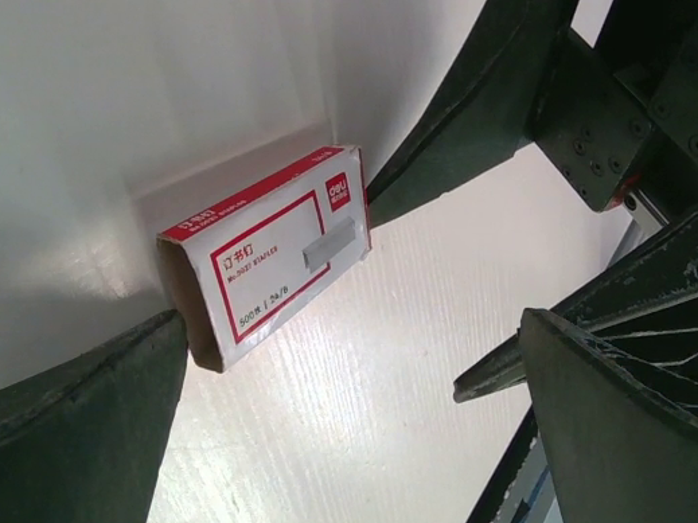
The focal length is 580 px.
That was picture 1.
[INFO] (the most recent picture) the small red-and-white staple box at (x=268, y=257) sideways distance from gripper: 23 mm left
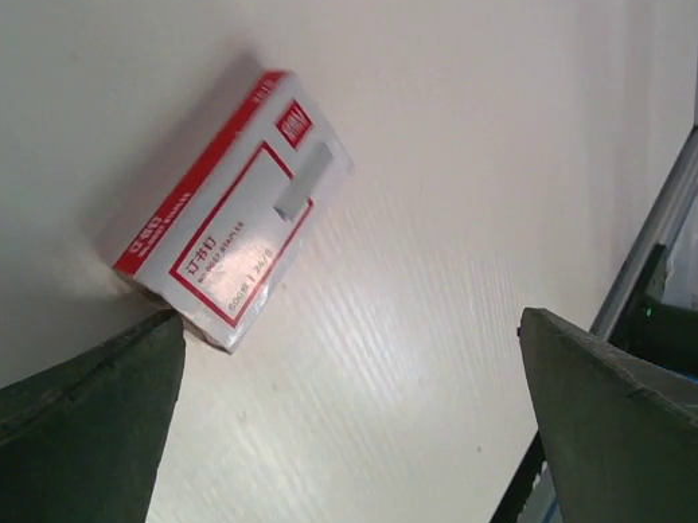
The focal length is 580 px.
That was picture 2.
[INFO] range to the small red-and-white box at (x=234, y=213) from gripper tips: 41 mm
